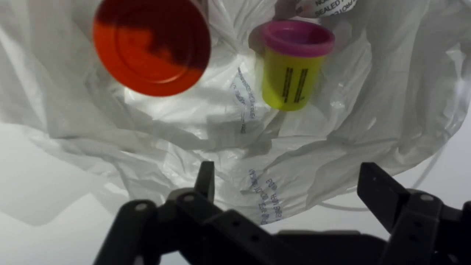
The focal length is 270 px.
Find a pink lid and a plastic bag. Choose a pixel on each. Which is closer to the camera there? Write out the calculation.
Pink lid: pixel (300, 48), depth ~ 17.3 cm
Plastic bag: pixel (331, 158), depth ~ 24.6 cm
Comparison: 17.3 < 24.6
Closer to the camera: pink lid
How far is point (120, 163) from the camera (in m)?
0.19
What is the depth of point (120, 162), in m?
0.19
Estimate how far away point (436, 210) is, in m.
0.11
